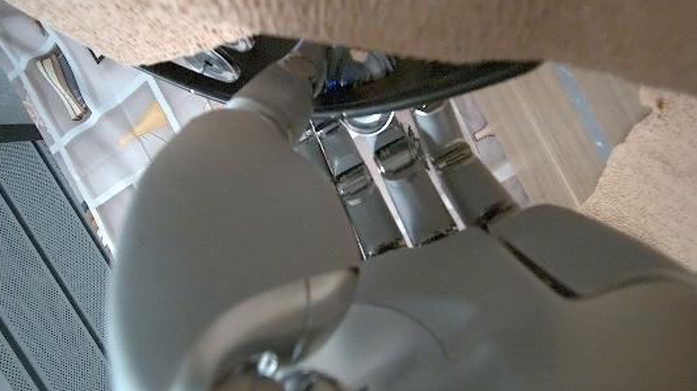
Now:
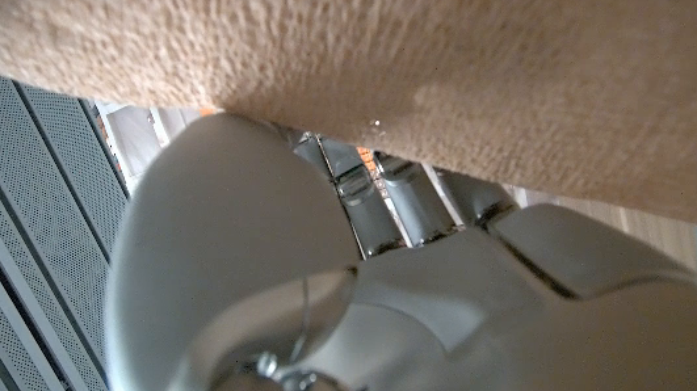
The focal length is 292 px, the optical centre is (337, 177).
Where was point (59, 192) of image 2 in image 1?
[52, 294]
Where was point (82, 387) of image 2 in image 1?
out of view
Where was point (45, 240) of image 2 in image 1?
[39, 349]
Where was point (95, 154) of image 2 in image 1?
[86, 248]
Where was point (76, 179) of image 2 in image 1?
[69, 277]
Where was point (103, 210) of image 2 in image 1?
[98, 304]
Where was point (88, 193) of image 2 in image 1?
[82, 289]
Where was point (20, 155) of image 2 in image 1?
[10, 264]
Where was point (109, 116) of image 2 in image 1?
[98, 208]
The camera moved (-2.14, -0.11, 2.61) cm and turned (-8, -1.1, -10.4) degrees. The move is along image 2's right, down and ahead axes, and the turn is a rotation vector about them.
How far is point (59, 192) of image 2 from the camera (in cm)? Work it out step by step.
Same point in image 1: (52, 294)
Lens distortion: small, but non-square pixels can throw off triangulation
Estimated depth ≈ 113.0 cm
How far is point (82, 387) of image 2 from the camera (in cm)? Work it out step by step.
Same point in image 1: out of view, so can't triangulate
Estimated depth ≈ 105.5 cm
